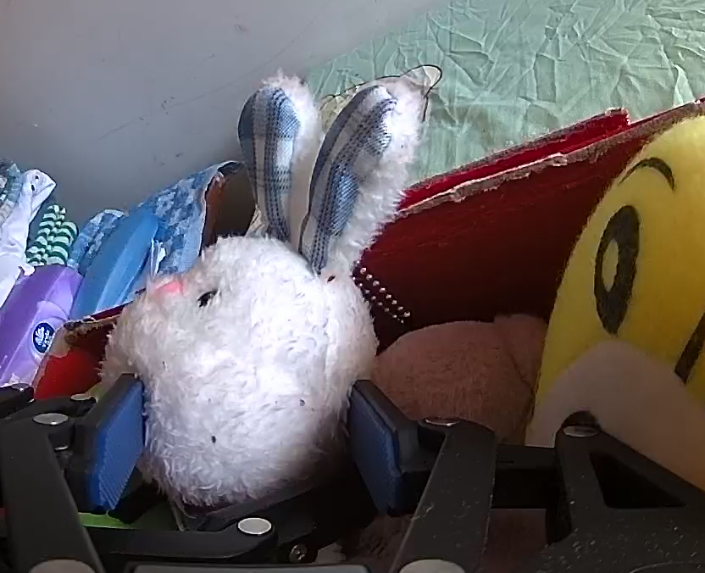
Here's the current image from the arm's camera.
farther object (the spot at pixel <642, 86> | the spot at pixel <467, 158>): The spot at pixel <467, 158>
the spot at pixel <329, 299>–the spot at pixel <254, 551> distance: 2 inches
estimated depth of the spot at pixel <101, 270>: 22 inches
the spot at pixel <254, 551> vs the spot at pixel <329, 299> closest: The spot at pixel <254, 551>
